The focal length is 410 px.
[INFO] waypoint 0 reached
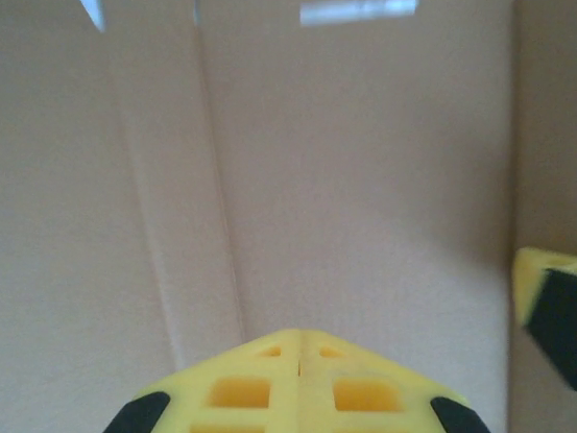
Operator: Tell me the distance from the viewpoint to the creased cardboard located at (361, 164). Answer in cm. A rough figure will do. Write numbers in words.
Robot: twenty-two centimetres
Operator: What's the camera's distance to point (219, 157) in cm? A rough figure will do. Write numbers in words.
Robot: twenty-two centimetres
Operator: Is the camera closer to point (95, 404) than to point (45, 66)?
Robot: no
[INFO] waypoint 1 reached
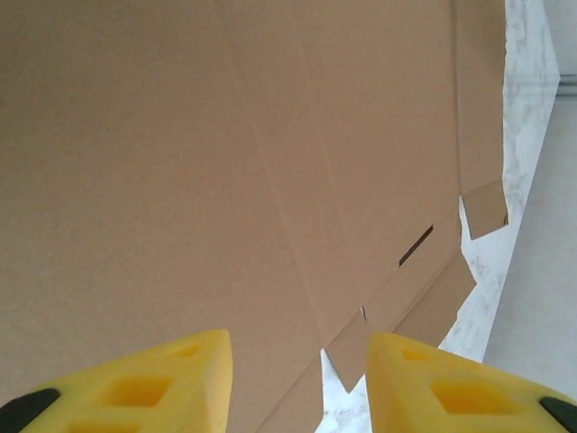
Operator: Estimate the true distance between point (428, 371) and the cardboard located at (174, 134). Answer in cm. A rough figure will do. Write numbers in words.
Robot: fourteen centimetres
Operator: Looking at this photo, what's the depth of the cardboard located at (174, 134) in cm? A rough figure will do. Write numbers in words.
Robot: seventeen centimetres
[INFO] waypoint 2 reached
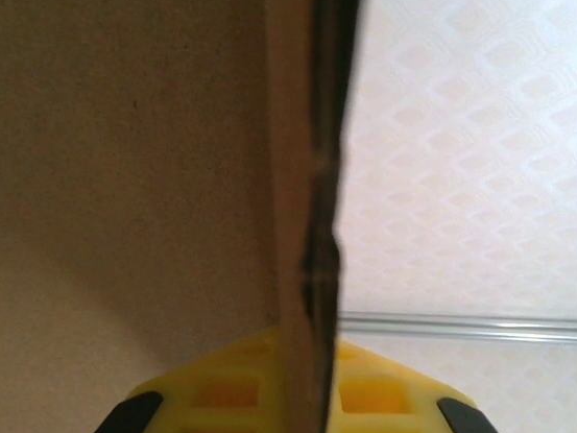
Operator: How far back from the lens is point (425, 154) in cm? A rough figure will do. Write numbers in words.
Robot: forty-three centimetres
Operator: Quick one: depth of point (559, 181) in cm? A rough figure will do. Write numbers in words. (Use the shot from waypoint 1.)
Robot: sixty-eight centimetres
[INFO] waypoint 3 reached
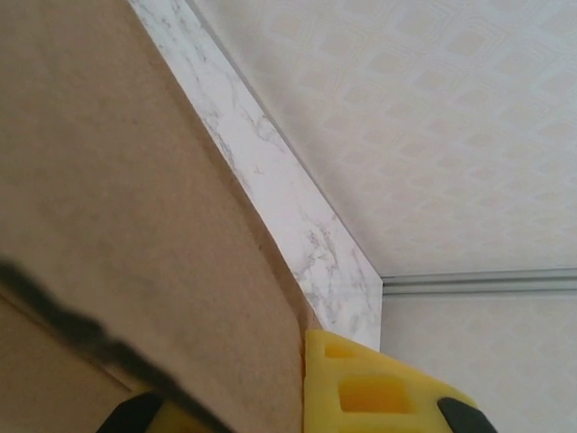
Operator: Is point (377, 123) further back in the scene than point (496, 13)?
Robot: yes
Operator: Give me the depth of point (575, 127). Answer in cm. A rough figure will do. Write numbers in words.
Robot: forty centimetres
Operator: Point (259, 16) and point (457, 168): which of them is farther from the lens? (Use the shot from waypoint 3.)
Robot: point (457, 168)
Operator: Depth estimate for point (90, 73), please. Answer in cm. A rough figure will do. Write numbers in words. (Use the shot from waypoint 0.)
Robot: seventeen centimetres
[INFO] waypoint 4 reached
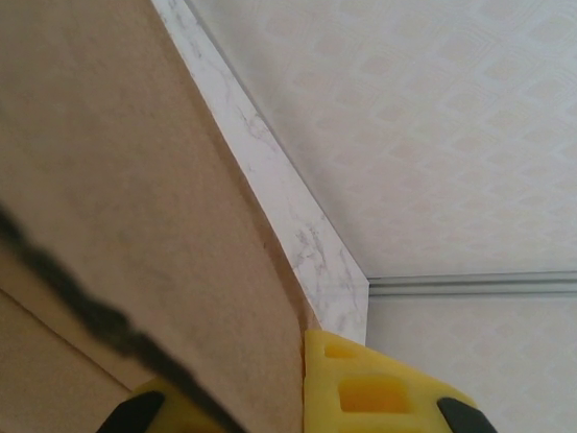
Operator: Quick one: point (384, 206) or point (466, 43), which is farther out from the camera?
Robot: point (384, 206)
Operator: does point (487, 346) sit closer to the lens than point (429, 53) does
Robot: no
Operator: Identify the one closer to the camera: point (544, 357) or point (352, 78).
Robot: point (352, 78)
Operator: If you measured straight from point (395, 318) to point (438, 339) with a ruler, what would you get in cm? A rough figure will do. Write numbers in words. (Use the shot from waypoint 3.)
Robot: nine centimetres
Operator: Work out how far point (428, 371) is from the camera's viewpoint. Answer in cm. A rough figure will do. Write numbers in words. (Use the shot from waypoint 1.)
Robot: seven centimetres
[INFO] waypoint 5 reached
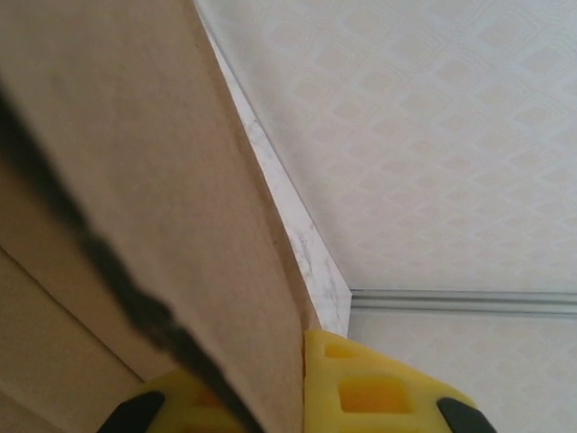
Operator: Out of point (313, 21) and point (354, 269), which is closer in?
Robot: point (313, 21)
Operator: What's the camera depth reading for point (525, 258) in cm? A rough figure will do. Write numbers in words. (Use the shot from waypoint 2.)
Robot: fifty-seven centimetres
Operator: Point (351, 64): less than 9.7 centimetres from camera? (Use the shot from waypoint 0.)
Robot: no
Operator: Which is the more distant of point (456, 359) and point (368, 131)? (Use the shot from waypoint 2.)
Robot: point (456, 359)
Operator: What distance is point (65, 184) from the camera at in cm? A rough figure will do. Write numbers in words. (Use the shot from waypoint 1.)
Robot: fourteen centimetres
